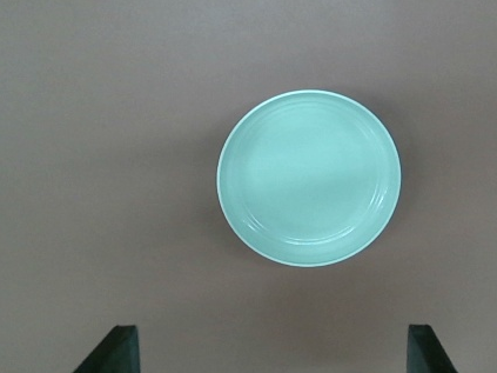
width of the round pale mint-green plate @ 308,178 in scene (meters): 0.196
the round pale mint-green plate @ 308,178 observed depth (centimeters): 51.2
